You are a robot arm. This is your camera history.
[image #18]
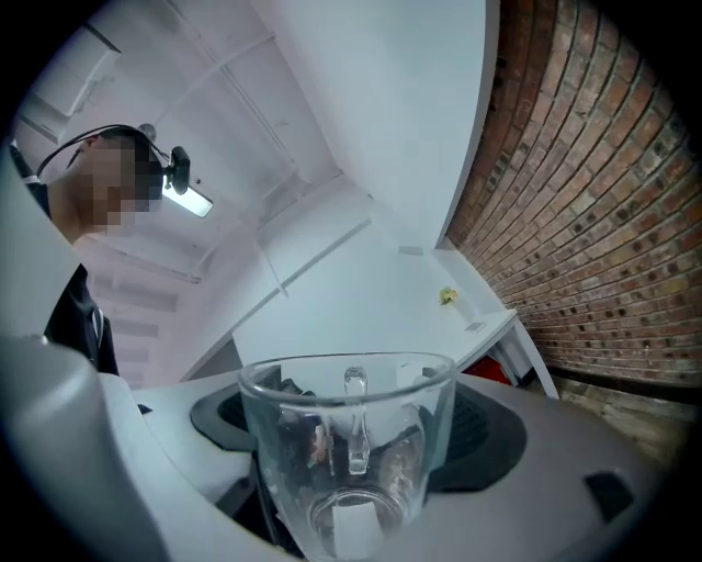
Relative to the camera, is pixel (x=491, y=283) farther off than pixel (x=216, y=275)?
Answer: no
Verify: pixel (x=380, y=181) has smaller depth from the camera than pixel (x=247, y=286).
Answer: yes
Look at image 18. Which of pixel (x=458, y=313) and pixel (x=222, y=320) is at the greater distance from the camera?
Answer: pixel (x=222, y=320)
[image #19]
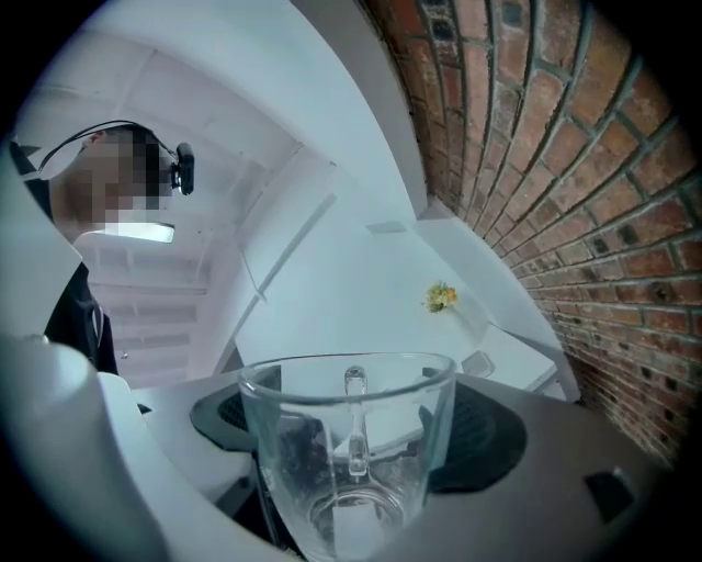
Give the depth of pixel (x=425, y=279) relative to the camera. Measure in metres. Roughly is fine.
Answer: 0.9 m
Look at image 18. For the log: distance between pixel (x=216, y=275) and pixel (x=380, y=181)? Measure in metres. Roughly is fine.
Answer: 2.6 m
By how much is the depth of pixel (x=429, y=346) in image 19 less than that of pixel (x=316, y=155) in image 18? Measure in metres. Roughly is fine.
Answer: 0.8 m
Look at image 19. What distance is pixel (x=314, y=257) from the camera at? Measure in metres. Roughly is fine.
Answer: 1.3 m
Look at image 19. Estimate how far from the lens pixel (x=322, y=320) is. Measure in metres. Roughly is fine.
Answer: 1.3 m
